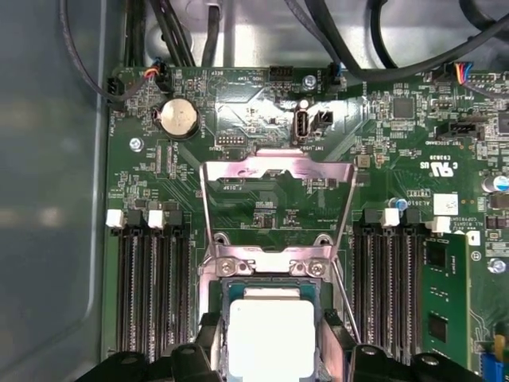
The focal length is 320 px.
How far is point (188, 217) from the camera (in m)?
0.170
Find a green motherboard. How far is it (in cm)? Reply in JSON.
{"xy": [413, 142], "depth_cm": 17.1}
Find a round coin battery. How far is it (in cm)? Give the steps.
Location: (179, 120)
Endpoints: (164, 130), (191, 103)
Span in the image = sqrt((191 - 164)**2 + (130 - 103)**2) = 38 px
Physical span ~ 2.0 cm
Distance from the camera = focal length * physical span / span in the image = 320 * 2.0 / 38 = 16.8 cm
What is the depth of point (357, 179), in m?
0.170
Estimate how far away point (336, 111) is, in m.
0.173
